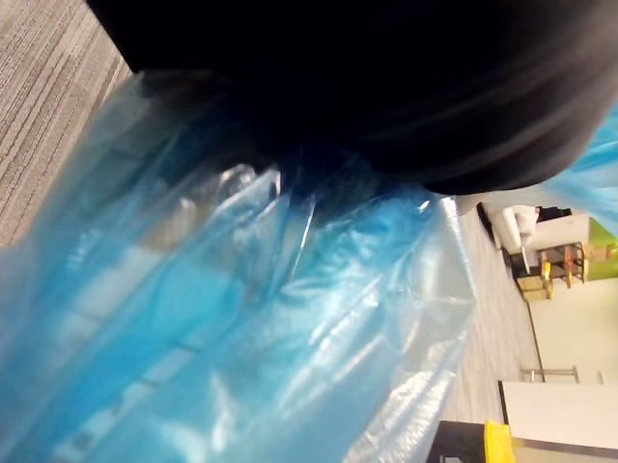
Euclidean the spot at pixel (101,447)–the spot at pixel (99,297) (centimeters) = 4.4
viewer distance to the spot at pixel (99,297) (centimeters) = 9.9
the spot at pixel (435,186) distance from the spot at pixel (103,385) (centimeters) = 11.5
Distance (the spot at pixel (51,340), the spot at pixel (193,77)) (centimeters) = 9.2
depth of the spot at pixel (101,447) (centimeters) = 8.2
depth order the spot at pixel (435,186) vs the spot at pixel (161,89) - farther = spot at pixel (161,89)
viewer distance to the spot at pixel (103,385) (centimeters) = 9.0
